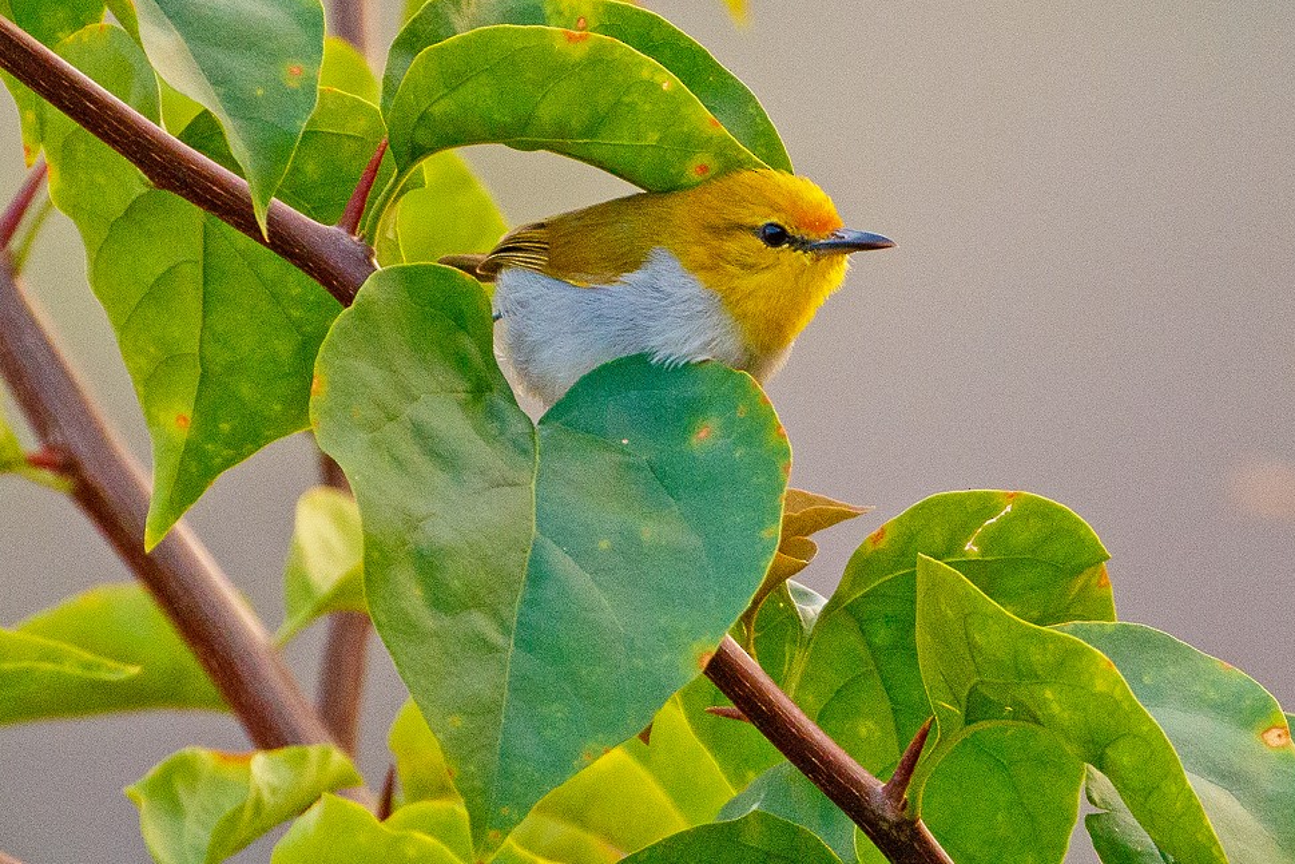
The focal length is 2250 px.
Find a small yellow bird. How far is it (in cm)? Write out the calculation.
Position in the image: (666, 277)
Edge pixels: (496, 312), (890, 241)
Apparent size = √((890 − 496)² + (312 − 241)²) = 400 px
Actual size ≈ 6.8 cm
Depth = focal length × actual size ÷ apparent size = 2250 × 6.8 ÷ 400 = 38.2 cm
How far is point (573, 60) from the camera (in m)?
0.253
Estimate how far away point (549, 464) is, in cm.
24.2
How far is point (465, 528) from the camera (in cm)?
23.1
